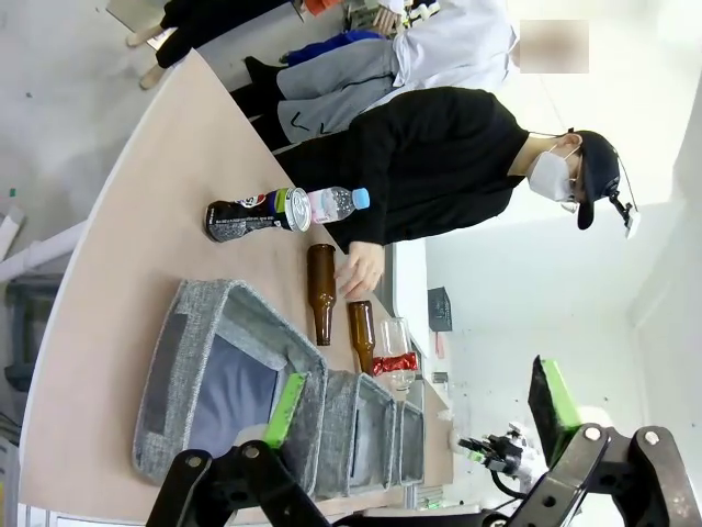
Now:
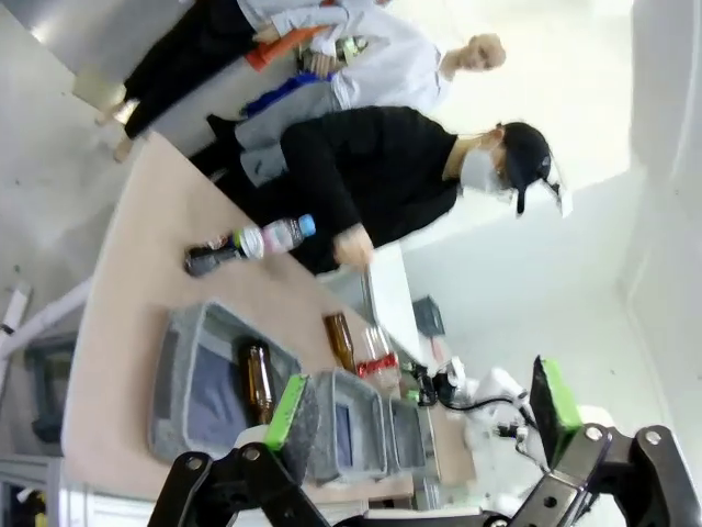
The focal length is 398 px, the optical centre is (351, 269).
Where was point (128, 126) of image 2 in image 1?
[160, 54]
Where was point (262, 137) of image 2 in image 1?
[306, 88]
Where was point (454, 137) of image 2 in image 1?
[526, 133]
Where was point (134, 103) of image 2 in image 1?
[170, 30]
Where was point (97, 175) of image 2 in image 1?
[117, 101]
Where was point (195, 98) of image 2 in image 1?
[236, 37]
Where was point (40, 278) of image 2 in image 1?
[35, 206]
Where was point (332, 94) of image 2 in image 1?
[393, 55]
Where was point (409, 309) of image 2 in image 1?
[424, 298]
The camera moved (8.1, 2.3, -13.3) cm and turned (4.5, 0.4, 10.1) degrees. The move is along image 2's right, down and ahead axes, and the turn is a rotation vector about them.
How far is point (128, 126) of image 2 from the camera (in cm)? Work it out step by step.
Same point in image 1: (160, 54)
Lens distortion: too large to triangulate
Depth by eye ≈ 147.2 cm
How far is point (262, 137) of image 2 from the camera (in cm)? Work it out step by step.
Same point in image 1: (306, 88)
Lens distortion: too large to triangulate
Depth by eye ≈ 149.0 cm
